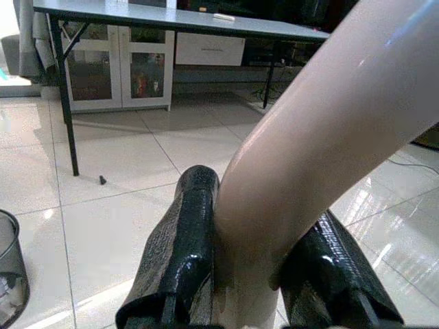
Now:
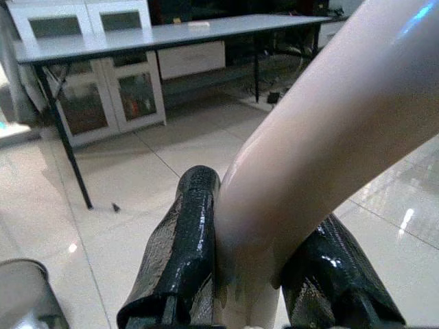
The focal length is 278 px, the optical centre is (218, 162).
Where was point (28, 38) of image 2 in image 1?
out of view
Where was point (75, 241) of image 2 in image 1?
[53, 204]
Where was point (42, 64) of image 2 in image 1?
[59, 16]
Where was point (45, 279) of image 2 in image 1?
[15, 234]
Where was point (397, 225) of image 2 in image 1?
[376, 253]
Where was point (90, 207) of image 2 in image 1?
[77, 174]
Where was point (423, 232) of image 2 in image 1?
[400, 264]
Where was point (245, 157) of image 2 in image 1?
moved
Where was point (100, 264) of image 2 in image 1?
[75, 233]
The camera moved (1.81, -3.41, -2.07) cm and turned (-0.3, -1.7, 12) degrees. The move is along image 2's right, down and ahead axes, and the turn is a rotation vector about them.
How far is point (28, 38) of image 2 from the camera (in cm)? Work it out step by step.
Match in image 1: out of view, so can't triangulate
Depth ≈ 135.7 cm
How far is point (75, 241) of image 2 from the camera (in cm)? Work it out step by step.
Match in image 1: (53, 204)
Lens distortion: small
With the camera's turn undone = (53, 204) rotated by (0.3, 1.7, -12) degrees = (76, 234)
Shift in y = 234 - 241 = -7 px, too small to triangulate
Depth ≈ 110.5 cm
